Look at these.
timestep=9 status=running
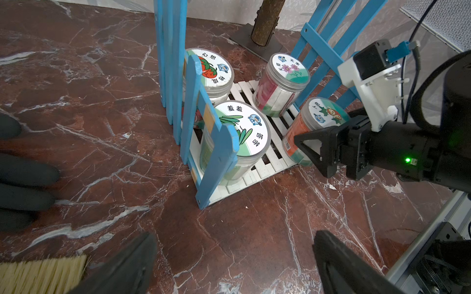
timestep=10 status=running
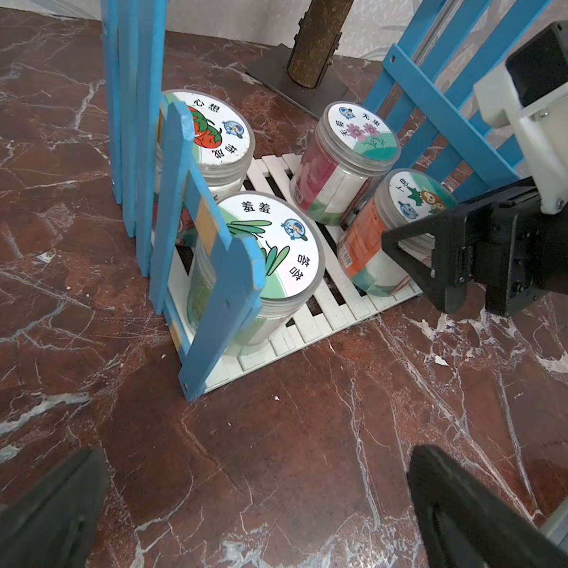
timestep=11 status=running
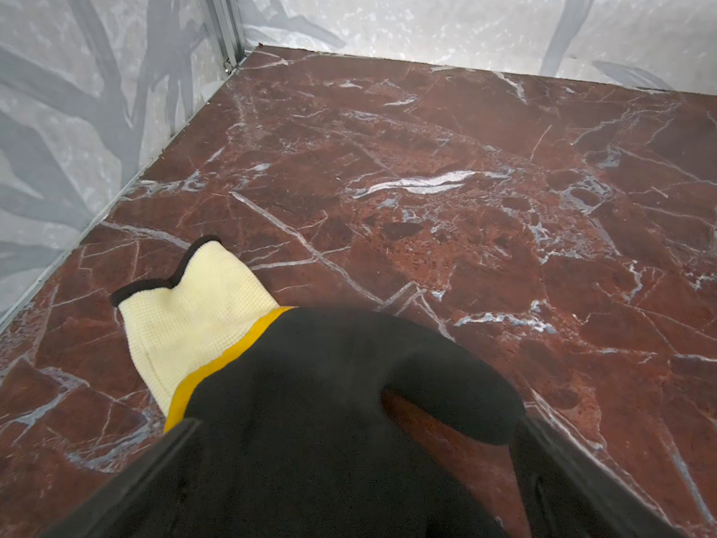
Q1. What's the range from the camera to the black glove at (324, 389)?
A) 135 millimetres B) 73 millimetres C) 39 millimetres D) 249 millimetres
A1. A

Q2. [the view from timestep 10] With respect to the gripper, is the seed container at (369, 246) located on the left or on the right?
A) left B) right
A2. B

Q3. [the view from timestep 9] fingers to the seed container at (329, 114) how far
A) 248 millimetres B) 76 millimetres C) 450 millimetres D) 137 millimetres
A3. A

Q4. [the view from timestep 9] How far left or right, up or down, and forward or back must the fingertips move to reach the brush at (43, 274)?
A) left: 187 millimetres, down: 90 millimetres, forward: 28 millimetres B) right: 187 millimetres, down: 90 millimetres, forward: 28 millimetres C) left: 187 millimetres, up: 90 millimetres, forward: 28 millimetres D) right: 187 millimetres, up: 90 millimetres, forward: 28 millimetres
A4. A

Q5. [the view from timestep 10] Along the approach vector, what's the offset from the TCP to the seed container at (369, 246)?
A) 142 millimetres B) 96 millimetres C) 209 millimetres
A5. C

